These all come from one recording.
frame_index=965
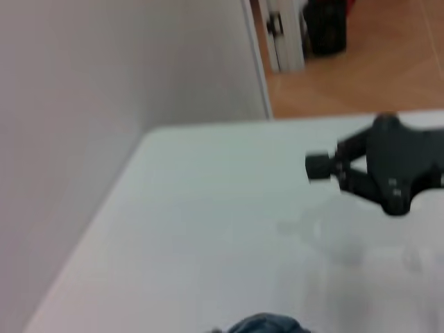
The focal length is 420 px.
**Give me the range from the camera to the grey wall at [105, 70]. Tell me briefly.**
Approximately 57 centimeters.

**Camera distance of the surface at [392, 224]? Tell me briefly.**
Close to 45 centimeters.

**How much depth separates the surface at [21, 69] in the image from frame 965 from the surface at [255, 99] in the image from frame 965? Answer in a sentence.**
It's 81 centimeters deeper.

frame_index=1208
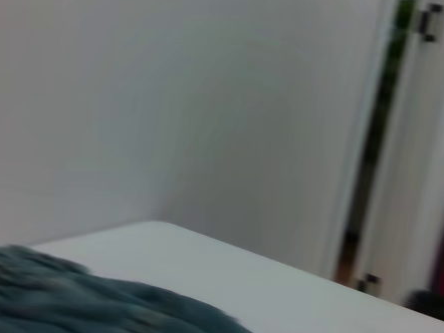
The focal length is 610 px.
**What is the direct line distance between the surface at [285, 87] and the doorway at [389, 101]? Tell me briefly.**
approx 125 centimeters

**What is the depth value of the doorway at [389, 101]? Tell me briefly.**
Around 216 centimeters.

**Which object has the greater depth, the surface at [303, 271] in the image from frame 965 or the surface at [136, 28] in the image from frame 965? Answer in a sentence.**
The surface at [136, 28] in the image from frame 965 is further away.

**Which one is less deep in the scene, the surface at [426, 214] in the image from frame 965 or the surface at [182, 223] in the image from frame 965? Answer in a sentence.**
I'd say the surface at [426, 214] in the image from frame 965.

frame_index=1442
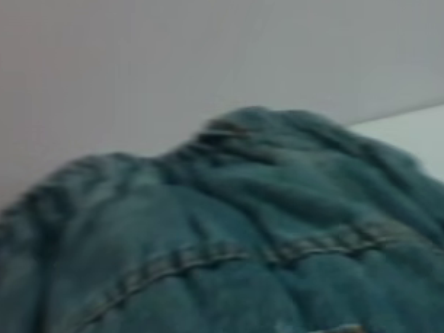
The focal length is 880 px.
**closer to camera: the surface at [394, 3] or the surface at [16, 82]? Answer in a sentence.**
The surface at [16, 82] is nearer.

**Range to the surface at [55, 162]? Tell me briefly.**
Estimated at 43 centimeters.

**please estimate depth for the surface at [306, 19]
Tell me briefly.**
About 53 centimeters from the camera.

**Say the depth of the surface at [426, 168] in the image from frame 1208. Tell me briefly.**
Maybe 211 centimeters.

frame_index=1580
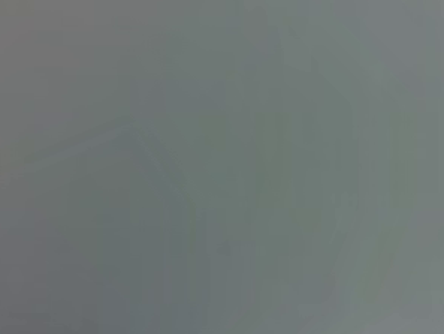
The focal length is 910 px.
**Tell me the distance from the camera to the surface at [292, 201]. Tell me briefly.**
49 centimeters or so.

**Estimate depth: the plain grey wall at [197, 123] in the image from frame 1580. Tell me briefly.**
About 43 centimeters from the camera.

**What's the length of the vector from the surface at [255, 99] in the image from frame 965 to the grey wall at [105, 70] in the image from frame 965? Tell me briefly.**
Looks like 73 centimeters.

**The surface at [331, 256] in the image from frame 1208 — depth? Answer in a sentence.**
It's about 142 centimeters away.

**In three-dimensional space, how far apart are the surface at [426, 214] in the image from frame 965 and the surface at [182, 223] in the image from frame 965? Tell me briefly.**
Approximately 29 centimeters.

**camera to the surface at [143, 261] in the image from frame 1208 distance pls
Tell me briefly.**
61 centimeters.

